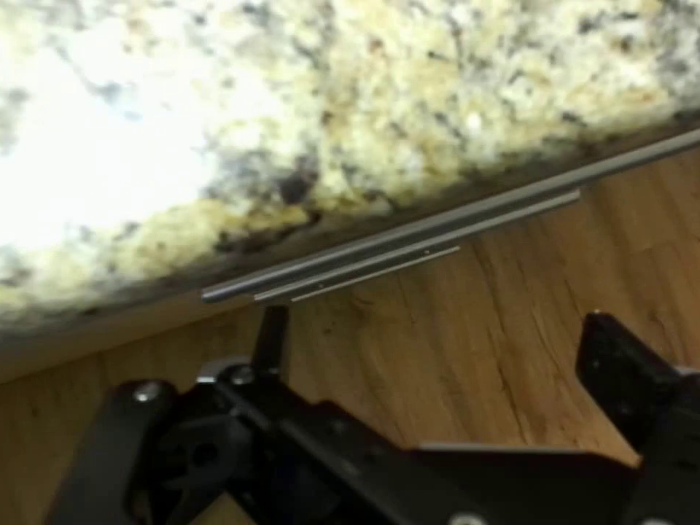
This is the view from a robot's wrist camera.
Q: I'm trying to figure out how much farther back the point at column 160, row 368 is than the point at column 102, row 187. Any idea?
A: around 896 mm
Q: what depth is the point at column 349, row 337 at
A: around 933 mm
Q: how far between the point at column 104, row 374 and the point at column 692, row 395
A: around 1052 mm
Q: How far into the scene is the point at column 571, row 426, counting from the camera?
A: around 934 mm
Q: Tell me the distance from the viewpoint to the point at column 692, row 395.
A: around 113 mm
